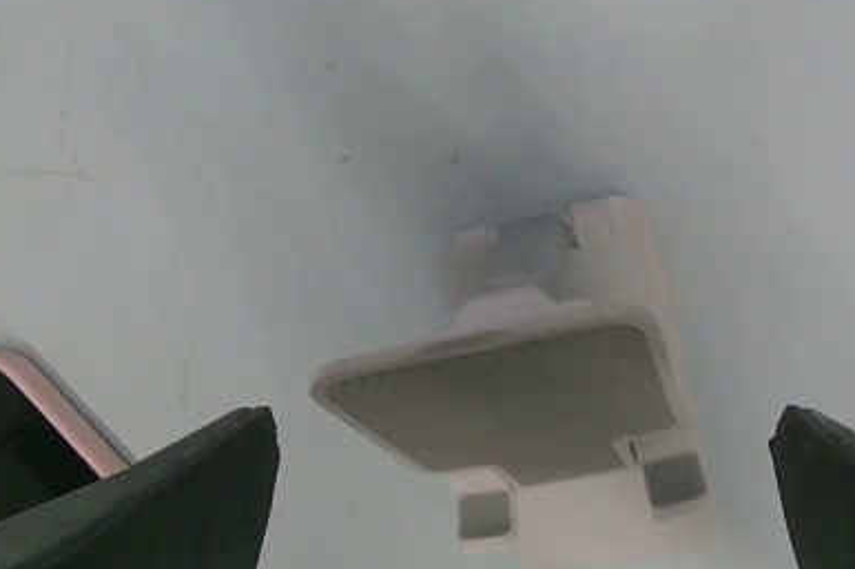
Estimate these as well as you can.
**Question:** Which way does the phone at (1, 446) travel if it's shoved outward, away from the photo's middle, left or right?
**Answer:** left

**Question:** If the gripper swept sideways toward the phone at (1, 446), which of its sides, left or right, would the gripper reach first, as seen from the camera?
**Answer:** right

